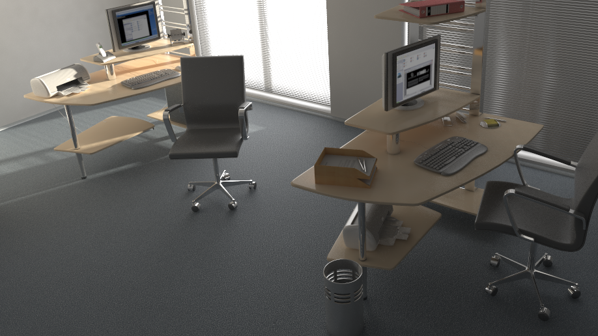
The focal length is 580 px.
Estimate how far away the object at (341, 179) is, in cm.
323.6
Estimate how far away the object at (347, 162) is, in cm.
321.4
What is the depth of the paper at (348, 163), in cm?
322.1
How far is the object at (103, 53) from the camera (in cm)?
498.5
